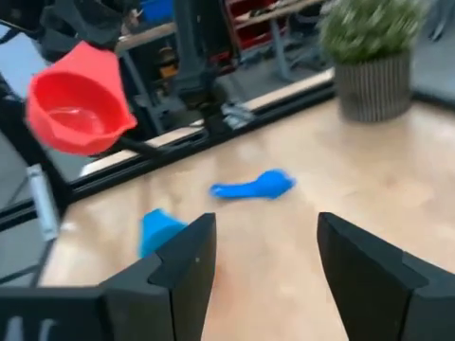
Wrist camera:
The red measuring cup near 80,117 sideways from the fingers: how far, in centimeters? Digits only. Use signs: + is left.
11.8
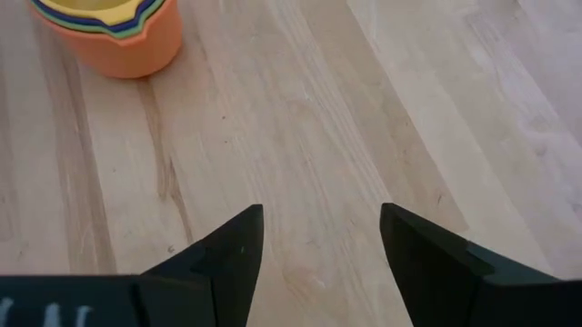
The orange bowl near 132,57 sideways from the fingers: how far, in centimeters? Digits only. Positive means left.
11.4
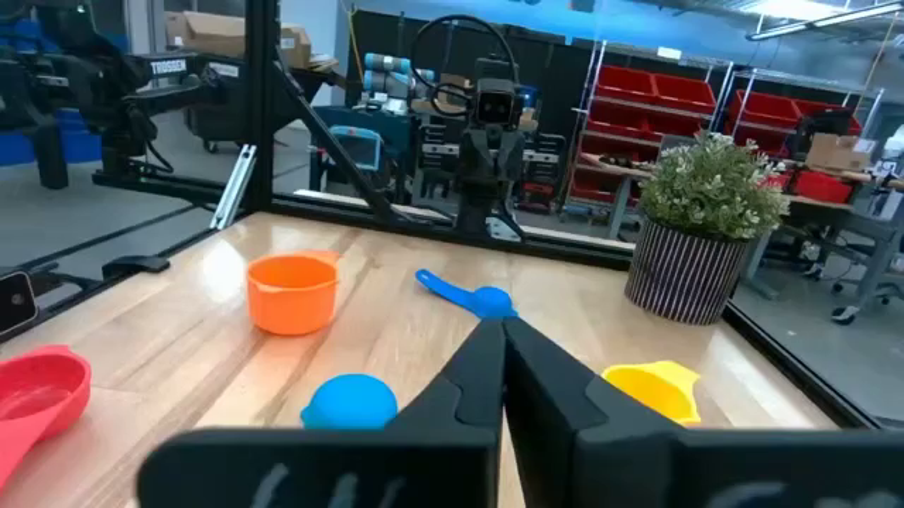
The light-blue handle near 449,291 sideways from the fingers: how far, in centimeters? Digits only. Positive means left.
1.6
